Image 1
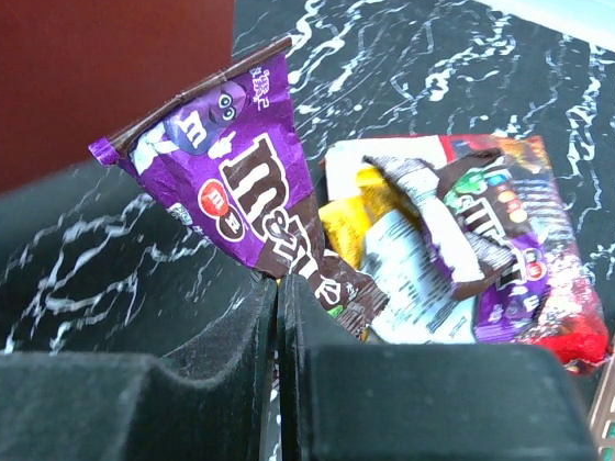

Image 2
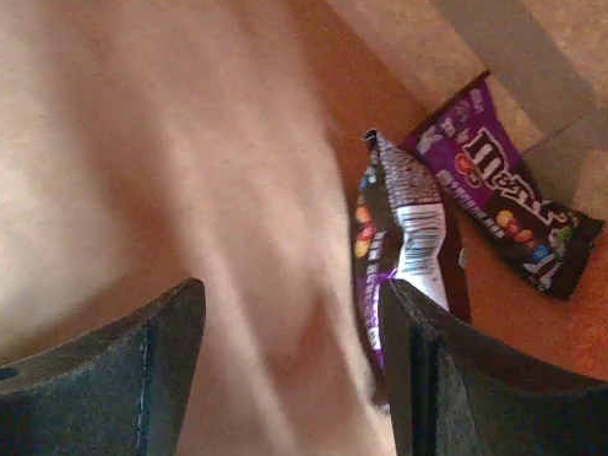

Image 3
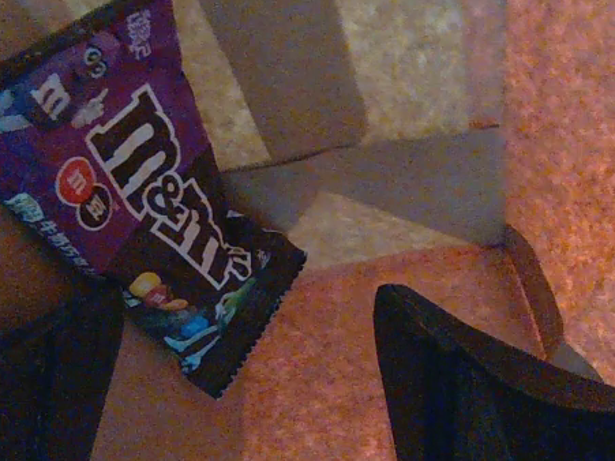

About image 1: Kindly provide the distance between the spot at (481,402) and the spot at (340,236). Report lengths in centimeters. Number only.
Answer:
28.1
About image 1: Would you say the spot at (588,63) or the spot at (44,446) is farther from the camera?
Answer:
spot at (588,63)
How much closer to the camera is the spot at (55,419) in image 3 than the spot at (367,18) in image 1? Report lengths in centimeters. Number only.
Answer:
42.9
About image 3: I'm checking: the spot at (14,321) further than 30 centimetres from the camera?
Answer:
No.
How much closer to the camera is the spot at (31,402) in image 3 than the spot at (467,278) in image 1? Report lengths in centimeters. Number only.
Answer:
14.7
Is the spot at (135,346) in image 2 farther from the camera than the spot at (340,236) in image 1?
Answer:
No.
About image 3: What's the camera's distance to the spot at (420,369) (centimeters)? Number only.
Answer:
10.7
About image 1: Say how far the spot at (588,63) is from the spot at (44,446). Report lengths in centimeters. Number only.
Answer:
63.7
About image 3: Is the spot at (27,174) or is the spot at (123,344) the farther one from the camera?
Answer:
spot at (123,344)
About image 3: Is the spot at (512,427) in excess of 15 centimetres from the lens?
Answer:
No.
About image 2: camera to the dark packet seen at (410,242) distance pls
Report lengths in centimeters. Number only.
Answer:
19.0
